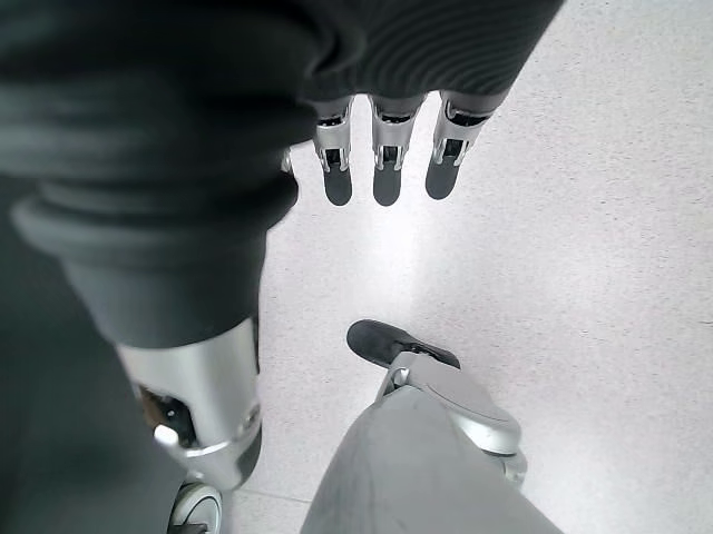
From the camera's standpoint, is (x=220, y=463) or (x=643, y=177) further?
(x=643, y=177)

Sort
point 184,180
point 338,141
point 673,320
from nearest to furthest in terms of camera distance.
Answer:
point 184,180 < point 338,141 < point 673,320

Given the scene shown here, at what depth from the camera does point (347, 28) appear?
0.060 metres

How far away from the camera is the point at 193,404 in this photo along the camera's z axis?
0.078 metres

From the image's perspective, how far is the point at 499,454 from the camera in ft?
0.945

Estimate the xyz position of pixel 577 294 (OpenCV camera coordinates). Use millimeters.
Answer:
(367, 16, 545)

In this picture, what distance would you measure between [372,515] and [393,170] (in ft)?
0.545

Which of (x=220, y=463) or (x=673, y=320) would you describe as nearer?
(x=220, y=463)

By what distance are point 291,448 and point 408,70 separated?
2.149ft

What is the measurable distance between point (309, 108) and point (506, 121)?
63.0 cm

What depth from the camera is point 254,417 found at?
0.091m

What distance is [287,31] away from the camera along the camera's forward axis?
51 millimetres

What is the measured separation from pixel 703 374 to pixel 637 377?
0.287ft

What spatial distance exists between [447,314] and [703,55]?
1.828 feet

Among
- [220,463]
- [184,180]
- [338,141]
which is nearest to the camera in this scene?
[184,180]

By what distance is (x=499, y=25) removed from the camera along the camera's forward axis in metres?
0.069

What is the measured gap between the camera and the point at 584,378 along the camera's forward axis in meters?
0.538

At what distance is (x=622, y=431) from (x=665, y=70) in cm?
55.6

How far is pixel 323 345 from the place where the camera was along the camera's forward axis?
0.618m

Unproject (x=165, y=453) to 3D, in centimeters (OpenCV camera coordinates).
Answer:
(-21.6, 21.1, 43.9)

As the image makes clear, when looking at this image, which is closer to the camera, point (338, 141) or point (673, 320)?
point (338, 141)

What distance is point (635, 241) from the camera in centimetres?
53.2

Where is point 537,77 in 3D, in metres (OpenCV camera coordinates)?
(0.322, -0.337, 0.574)
